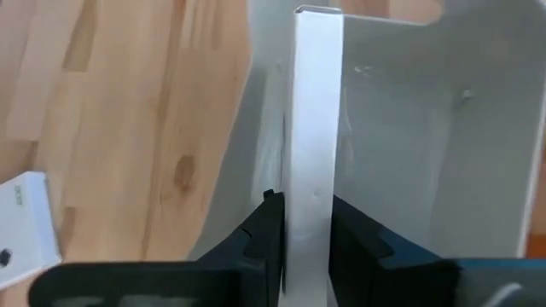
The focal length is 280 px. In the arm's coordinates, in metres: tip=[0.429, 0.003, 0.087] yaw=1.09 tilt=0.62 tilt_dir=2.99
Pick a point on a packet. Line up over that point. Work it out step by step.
Packet: pixel (316, 102)
Going straight down, the gripper lands at: (304, 202)
Gap right in the image ≈ 0.009 m
Gap up in the image ≈ 0.025 m
Image right, in the arm's axes = (cos(yaw), sin(yaw)) = (cos(1.09), sin(1.09)) = (0.462, 0.887)
Image up, in the arm's axes = (-sin(yaw), cos(yaw)) = (-0.887, 0.462)
Move = gap right × image right + gap up × image up = 0.009 × (0.462, 0.887) + 0.025 × (-0.887, 0.462) = (-0.018, 0.020) m
Target = tip + move = (0.429, 0.003) + (-0.018, 0.020) = (0.411, 0.023) m
Length of the move = √((-0.018)² + 0.020²) = 0.027 m
Lined up to begin with (within 0.02 m)? 0.027 ≥ 0.02, so no
